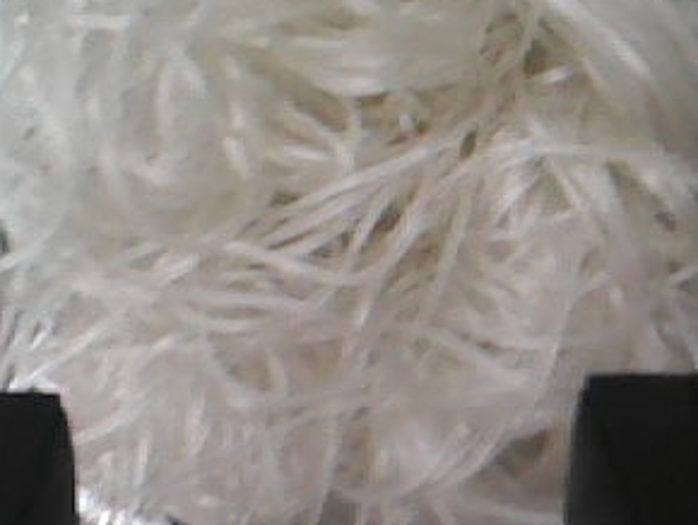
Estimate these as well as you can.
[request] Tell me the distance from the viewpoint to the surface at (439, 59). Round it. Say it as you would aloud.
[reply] twenty centimetres
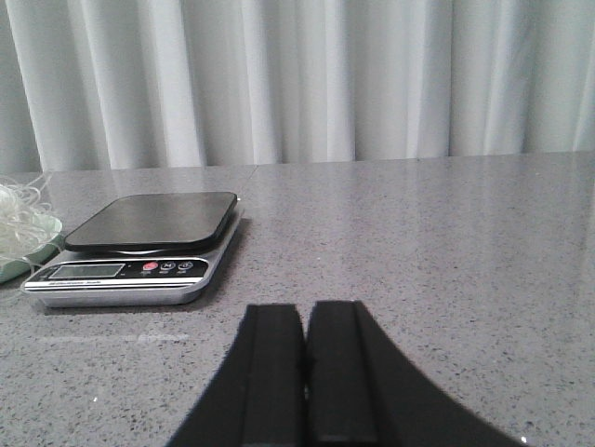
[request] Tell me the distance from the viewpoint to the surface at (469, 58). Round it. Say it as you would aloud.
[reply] seventy-four centimetres
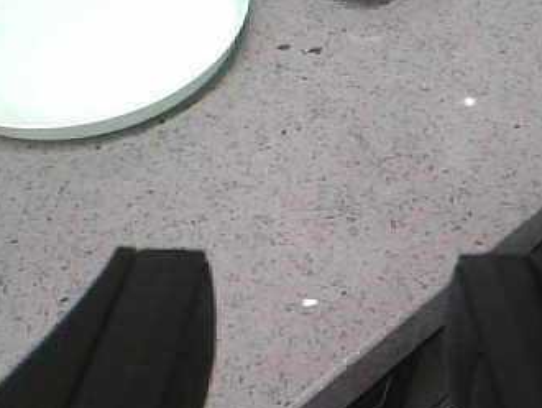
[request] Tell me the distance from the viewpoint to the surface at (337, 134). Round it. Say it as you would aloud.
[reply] thirty-nine centimetres
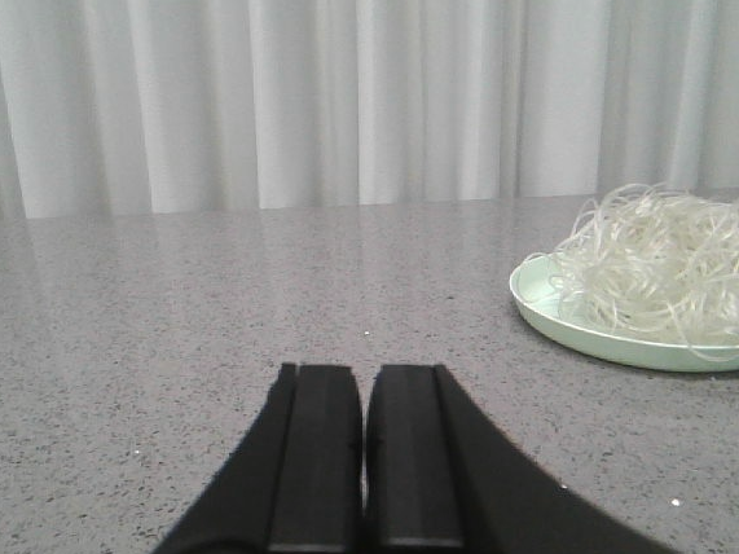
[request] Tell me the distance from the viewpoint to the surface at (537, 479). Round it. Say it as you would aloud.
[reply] eight centimetres
